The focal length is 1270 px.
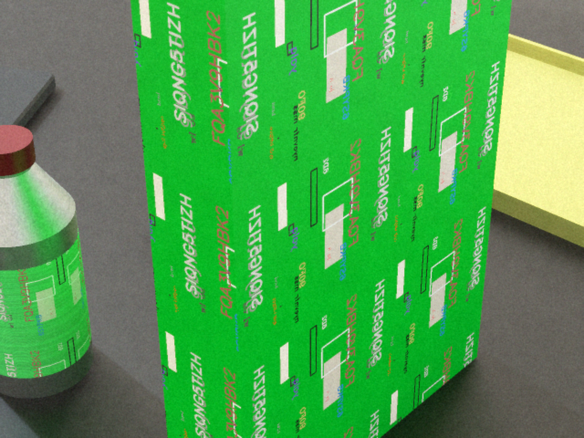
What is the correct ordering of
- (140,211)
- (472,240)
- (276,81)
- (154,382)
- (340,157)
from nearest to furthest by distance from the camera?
(276,81), (340,157), (472,240), (154,382), (140,211)

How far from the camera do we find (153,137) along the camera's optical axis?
0.525m

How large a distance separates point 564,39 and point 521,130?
0.560ft

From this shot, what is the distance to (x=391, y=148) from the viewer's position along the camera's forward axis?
582 millimetres

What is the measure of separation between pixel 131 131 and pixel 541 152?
305 millimetres

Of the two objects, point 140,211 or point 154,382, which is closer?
point 154,382

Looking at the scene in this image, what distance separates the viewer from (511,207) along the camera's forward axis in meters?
0.858

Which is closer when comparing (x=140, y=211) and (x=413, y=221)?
(x=413, y=221)

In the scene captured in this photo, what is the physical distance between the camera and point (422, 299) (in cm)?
66.0

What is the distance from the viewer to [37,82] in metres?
1.000

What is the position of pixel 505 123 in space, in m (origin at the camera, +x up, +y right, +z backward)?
(0.072, 0.161, -0.959)

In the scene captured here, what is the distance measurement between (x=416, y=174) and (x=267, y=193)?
0.362ft

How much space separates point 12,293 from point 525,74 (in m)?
0.512

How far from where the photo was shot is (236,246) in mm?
520

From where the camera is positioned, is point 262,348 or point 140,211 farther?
point 140,211

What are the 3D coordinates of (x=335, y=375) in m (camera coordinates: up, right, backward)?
(-0.077, 0.021, -0.622)

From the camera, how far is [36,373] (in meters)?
0.704

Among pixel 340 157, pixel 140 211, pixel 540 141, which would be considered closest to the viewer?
pixel 340 157

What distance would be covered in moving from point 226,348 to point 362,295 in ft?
0.285

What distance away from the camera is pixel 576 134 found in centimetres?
94.5

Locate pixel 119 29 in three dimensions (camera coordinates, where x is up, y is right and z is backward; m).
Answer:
(0.165, -0.151, -1.106)

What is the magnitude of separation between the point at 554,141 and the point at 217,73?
50.9 centimetres

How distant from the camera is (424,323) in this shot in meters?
0.673
